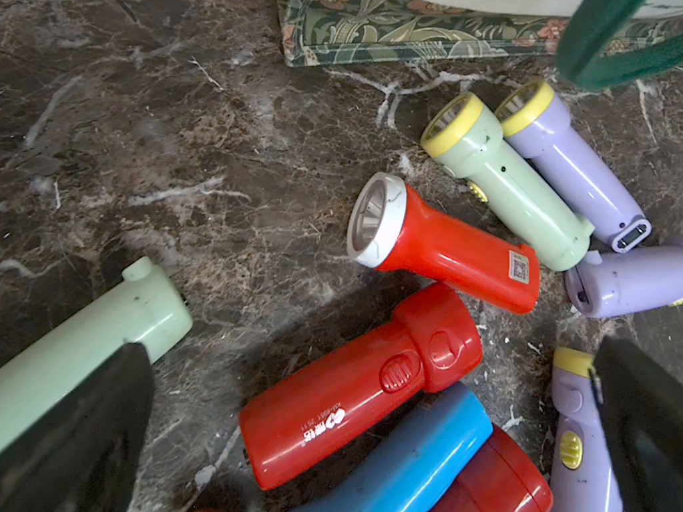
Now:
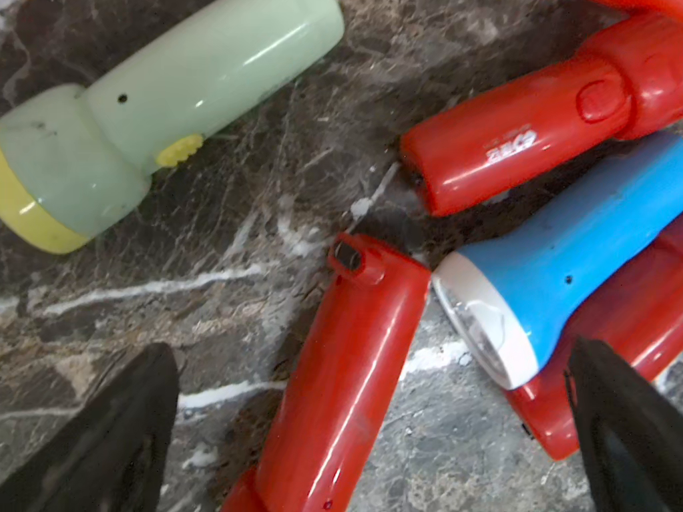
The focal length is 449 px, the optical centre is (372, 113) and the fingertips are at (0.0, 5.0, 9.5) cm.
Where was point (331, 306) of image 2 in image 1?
out of view
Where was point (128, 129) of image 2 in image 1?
out of view
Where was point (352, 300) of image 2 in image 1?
out of view
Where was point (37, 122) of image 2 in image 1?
out of view
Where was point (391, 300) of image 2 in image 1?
out of view
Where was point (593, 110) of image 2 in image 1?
[393, 382]
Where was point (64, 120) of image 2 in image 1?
out of view
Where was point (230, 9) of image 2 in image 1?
[88, 329]
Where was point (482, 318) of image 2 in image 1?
out of view
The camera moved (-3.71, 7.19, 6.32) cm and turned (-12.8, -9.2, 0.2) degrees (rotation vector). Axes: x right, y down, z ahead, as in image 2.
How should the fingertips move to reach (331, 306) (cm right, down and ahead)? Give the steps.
Same point in image 1: out of view, so can't triangulate
Depth ≈ 16.2 cm
Right of the camera ≈ -1.5 cm
Down from the camera ≈ 6.5 cm
Offset = (right, down, depth) - fingertips = (-1.5, 6.5, 16.2) - (0.0, 5.0, 9.5) = (-1.5, 1.5, 6.7) cm
Between the fingers? no
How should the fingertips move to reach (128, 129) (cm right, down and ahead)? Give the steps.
Same point in image 1: out of view, so can't triangulate
Depth ≈ 14.0 cm
Right of the camera = (x - centre x) · depth / focal length = (128 - 372) · 14.0 / 449 = -7.6 cm
Down from the camera = (y - centre y) · depth / focal length = (129 - 113) · 14.0 / 449 = 0.5 cm
Offset = (right, down, depth) - fingertips = (-7.6, 0.5, 14.0) - (0.0, 5.0, 9.5) = (-7.6, -4.5, 4.5) cm
Between the fingers? no
